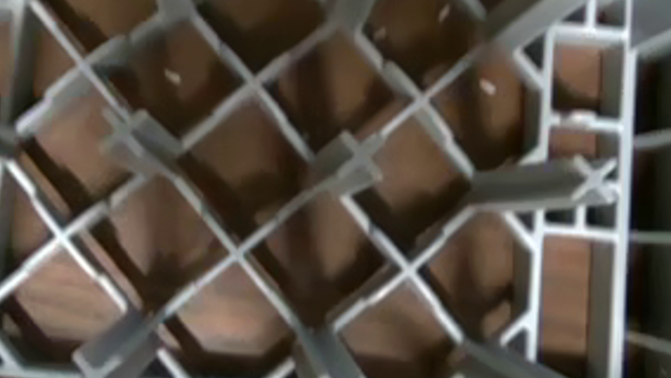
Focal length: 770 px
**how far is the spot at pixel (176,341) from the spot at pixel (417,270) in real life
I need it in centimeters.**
8.5 cm

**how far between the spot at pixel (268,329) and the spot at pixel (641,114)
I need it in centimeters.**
14.9 cm

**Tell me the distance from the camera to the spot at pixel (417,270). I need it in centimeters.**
26.8 cm

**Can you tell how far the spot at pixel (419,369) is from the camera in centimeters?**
26.8 cm

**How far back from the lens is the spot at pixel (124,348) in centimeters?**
18.1 cm

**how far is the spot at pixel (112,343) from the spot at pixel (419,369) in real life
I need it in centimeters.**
12.1 cm

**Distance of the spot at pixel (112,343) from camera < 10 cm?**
No

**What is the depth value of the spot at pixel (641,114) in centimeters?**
27.2 cm

